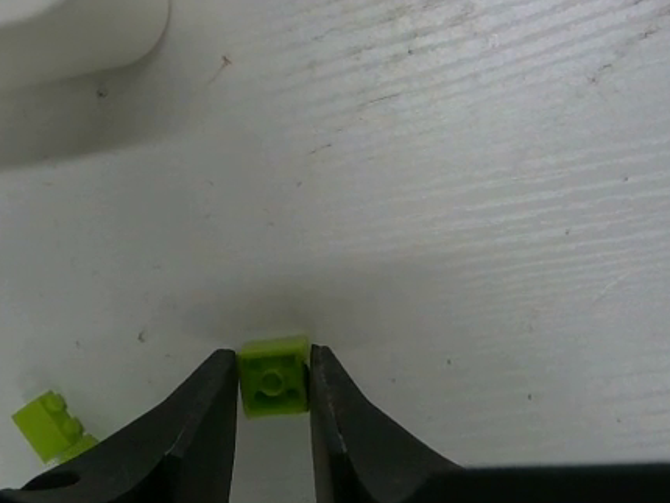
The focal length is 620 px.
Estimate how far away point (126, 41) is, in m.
0.136
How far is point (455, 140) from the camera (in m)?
0.141
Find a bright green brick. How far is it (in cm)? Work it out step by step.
Position in the image: (275, 380)
Edges: (273, 340), (280, 414)
Apparent size = sqrt((280 - 273)^2 + (414 - 340)^2) = 74 px
Actual size ≈ 1.8 cm
Depth = focal length * actual size / apparent size = 620 * 1.8 / 74 = 15.1 cm
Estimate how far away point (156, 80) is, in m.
0.150
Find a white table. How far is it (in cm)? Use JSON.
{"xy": [541, 137], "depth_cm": 13.8}
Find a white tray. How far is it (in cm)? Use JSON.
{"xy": [112, 13], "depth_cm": 11.7}
